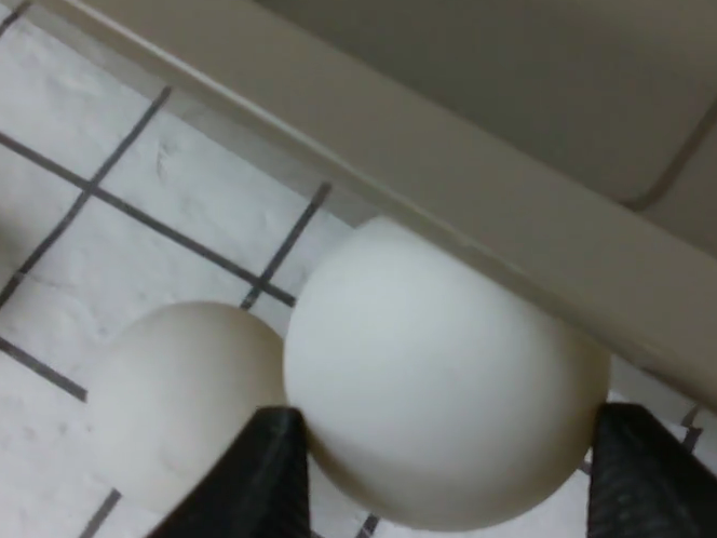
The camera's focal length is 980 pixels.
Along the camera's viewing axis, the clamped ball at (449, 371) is 10.7 centimeters out.
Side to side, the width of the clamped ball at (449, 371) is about 3.8 centimeters.
